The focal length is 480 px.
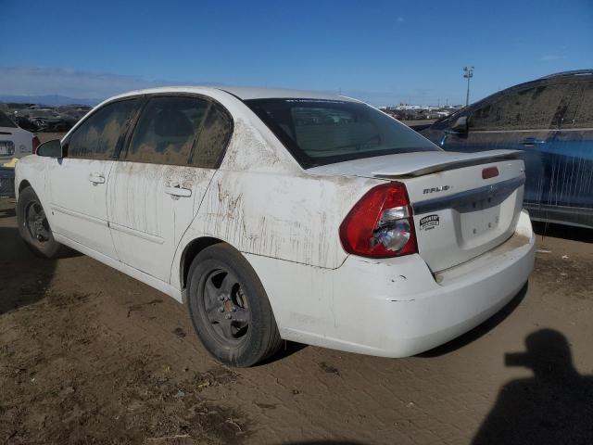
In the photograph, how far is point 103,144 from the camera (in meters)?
3.78

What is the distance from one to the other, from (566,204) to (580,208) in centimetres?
14

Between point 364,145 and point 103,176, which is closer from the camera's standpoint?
point 364,145

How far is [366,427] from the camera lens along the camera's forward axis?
233 centimetres

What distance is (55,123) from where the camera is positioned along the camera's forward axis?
32812 mm

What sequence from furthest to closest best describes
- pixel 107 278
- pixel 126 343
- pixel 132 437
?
1. pixel 107 278
2. pixel 126 343
3. pixel 132 437

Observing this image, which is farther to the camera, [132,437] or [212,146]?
[212,146]

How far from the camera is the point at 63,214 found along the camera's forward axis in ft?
13.7

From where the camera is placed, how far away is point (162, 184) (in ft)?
9.91

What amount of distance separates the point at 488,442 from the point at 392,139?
1.87 meters

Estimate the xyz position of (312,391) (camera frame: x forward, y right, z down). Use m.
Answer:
(2.64, 0.09, 0.92)

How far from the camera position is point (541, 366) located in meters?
2.85

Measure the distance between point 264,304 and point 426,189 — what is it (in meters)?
1.00

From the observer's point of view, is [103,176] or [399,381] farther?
[103,176]

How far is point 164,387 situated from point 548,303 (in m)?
2.90

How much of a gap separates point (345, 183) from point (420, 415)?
1.24 m

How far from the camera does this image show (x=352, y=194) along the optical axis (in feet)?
7.08

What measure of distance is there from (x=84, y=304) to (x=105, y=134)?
1.35 meters

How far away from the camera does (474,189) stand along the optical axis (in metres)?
2.52

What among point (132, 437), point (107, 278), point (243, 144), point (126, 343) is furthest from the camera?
point (107, 278)

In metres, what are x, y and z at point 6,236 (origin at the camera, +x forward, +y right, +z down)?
(5.96, -3.58, 0.18)

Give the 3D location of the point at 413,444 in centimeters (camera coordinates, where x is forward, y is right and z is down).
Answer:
(222, 54, 102)

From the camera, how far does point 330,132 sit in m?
3.03
